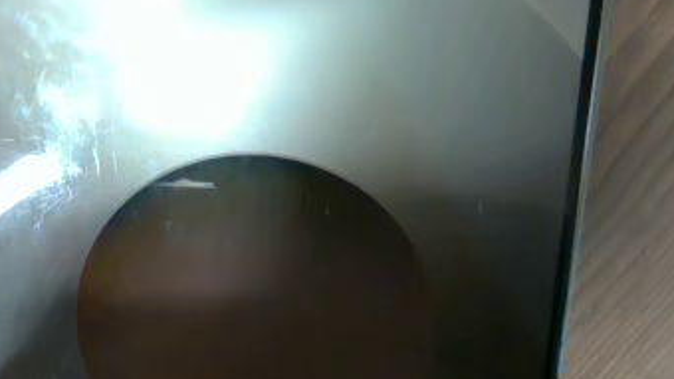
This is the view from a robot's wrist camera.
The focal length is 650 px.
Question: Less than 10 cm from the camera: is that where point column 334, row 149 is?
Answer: yep

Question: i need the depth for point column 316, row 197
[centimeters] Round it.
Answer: 8 cm

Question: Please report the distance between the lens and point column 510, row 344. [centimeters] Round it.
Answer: 8 cm

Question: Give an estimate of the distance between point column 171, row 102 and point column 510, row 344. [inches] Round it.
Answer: 2 in

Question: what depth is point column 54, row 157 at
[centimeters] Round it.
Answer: 8 cm

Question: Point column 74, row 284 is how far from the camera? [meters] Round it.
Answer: 0.08 m

